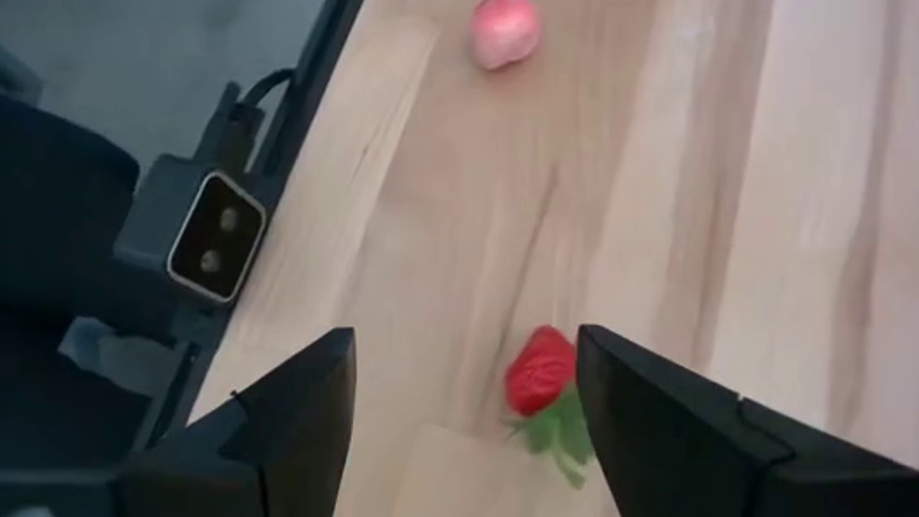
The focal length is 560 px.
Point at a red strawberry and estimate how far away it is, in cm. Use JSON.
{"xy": [540, 372], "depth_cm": 18.0}
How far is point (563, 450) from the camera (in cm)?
19.5
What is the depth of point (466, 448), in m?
0.205
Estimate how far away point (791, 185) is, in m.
0.214
